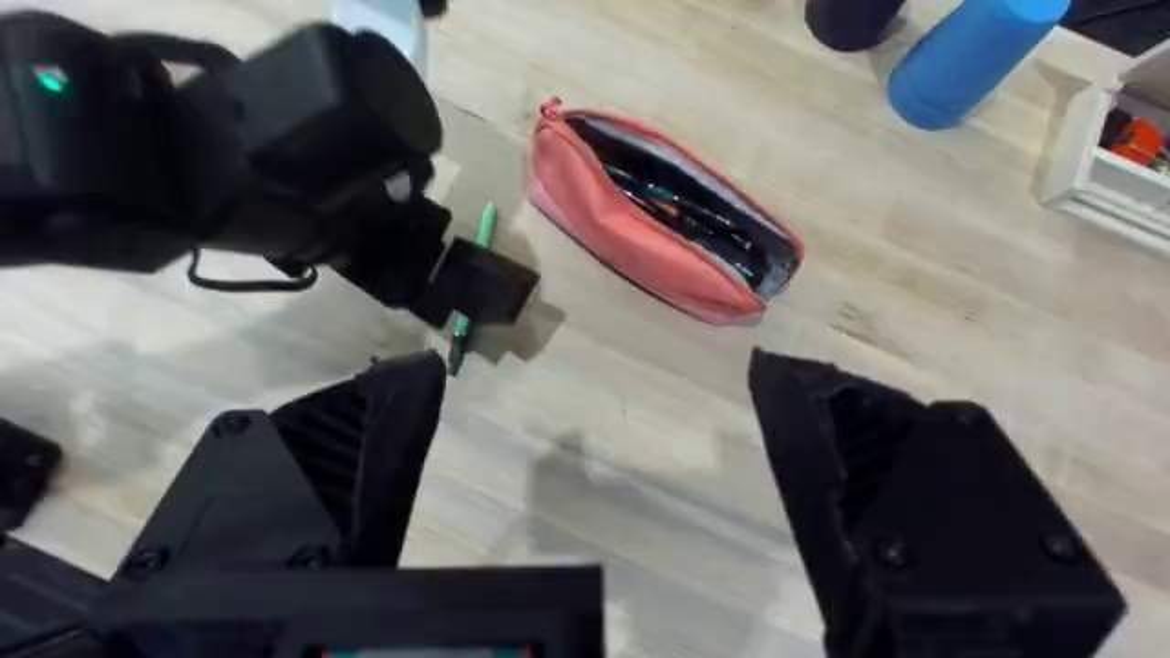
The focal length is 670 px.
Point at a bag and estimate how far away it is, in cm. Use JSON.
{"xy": [651, 211], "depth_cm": 50.9}
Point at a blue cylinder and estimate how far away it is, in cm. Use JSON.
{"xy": [980, 39], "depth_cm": 49.4}
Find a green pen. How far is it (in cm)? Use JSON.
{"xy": [461, 335], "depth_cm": 53.4}
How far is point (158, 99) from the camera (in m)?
0.272
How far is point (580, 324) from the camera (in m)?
0.550
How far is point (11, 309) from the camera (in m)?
0.527
